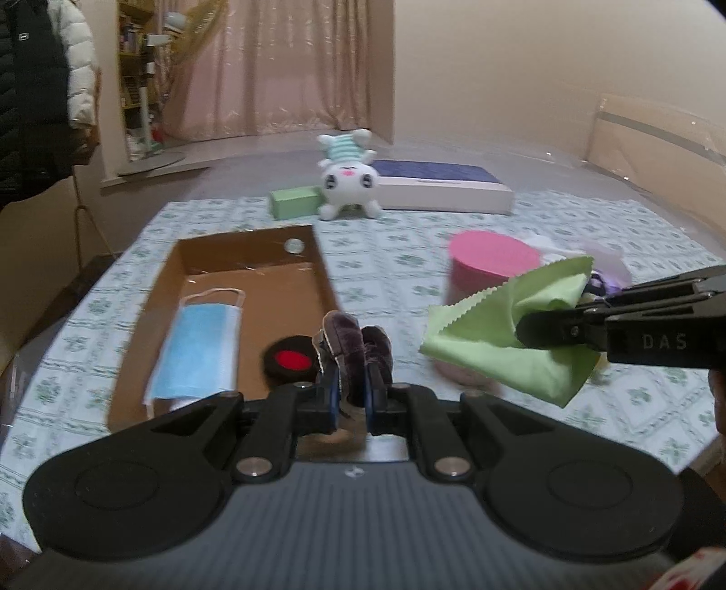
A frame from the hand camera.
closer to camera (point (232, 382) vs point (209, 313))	point (232, 382)
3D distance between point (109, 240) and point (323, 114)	5.1 feet
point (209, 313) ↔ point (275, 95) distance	6.6 feet
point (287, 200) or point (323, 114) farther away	point (323, 114)
